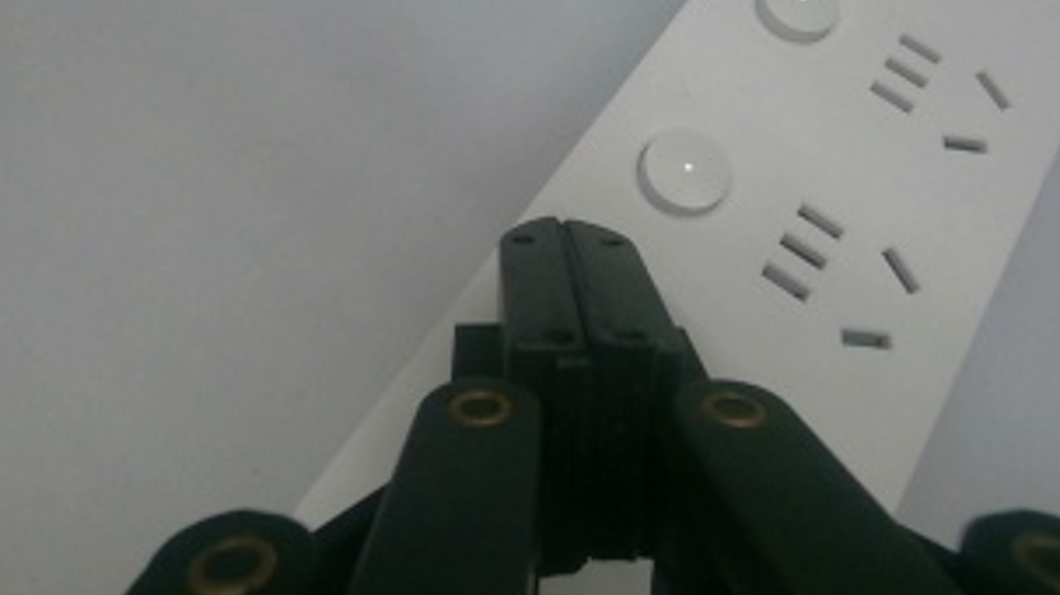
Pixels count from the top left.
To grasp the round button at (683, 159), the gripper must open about 1.5 centimetres.
